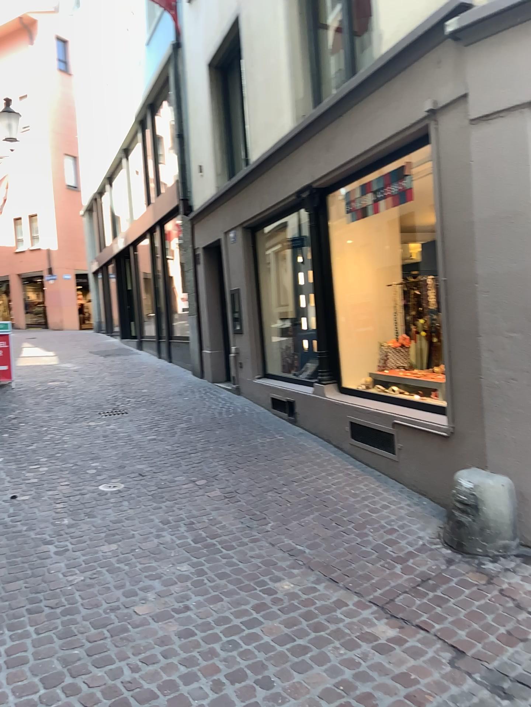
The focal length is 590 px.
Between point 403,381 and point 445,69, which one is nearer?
point 445,69

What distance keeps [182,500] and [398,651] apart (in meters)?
2.33

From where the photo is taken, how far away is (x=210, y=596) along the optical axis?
3182 millimetres

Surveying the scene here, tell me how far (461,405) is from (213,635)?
85.9 inches

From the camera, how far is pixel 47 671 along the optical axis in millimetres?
2568

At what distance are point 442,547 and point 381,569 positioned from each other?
47cm

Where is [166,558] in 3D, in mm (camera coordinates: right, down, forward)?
(-623, 1279, 3645)

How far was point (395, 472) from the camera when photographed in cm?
486

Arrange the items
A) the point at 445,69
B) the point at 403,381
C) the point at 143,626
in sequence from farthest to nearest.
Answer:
the point at 403,381 → the point at 445,69 → the point at 143,626

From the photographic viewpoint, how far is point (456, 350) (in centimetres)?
396

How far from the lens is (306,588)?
3268 millimetres

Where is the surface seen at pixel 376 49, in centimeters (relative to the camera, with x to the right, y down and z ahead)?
(84, -232, 452)

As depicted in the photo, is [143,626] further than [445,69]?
No

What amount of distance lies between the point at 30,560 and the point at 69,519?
64 centimetres

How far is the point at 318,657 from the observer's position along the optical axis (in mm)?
2654

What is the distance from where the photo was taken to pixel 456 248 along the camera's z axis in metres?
3.83

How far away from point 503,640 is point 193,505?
2.44 m

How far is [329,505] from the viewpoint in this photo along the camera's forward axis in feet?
14.5

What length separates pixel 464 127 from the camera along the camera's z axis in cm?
363

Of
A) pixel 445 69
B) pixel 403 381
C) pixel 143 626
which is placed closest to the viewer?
pixel 143 626

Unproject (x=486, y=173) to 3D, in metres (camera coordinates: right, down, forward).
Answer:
(1.33, -1.08, 3.56)

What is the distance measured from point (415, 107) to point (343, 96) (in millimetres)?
916
